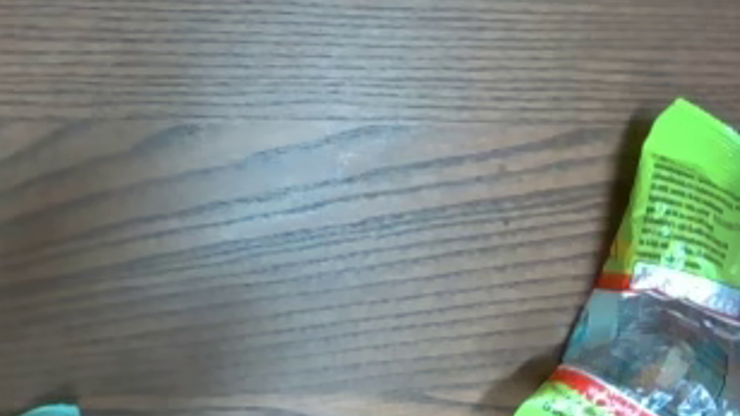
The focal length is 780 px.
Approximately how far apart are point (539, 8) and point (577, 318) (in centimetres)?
14.2

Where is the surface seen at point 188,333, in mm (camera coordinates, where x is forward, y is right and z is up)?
(333, -80, -55)

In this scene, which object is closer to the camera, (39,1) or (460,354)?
(39,1)

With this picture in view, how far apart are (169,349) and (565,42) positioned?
0.226 meters

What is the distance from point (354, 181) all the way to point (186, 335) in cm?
10.1

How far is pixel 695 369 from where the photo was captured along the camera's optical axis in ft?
1.139

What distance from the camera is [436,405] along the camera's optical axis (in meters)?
0.359

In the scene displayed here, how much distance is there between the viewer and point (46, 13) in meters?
0.320

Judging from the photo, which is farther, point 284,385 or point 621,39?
point 621,39

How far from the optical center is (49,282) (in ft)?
1.045

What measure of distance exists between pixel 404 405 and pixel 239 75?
16.5cm

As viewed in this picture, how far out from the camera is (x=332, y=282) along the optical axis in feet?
1.143

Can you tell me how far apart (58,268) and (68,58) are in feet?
0.294

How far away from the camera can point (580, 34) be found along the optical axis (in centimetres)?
37.7

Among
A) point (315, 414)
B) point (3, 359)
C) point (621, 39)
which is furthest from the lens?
point (621, 39)

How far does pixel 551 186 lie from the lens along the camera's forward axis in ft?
1.224

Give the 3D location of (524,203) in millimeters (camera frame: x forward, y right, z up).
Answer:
(370, 68, 2)

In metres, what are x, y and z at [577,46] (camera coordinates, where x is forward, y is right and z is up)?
(0.376, 0.092, 0.072)

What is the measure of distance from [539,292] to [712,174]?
89mm

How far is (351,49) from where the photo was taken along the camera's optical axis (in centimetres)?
35.1

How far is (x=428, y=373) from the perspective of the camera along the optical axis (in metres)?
0.359

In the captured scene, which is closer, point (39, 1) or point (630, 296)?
point (39, 1)

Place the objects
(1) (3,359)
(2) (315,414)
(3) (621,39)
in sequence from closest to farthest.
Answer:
(1) (3,359), (2) (315,414), (3) (621,39)
